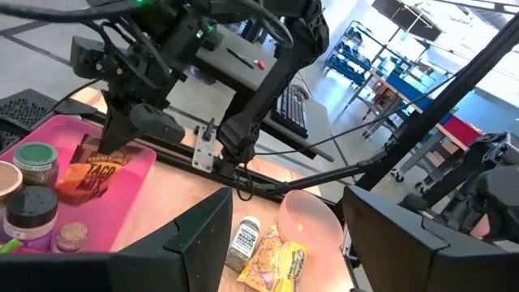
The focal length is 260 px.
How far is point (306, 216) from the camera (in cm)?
68.8
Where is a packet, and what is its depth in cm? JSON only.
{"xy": [94, 167], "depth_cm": 34.6}
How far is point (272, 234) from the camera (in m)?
0.547
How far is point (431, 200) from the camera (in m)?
0.753
